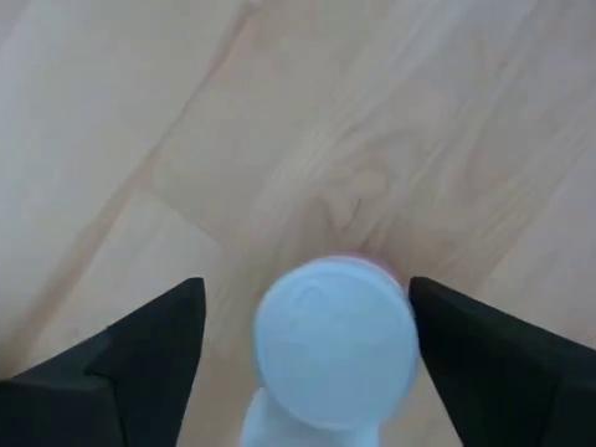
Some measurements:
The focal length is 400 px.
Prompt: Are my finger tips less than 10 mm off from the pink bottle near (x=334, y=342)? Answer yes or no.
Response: no

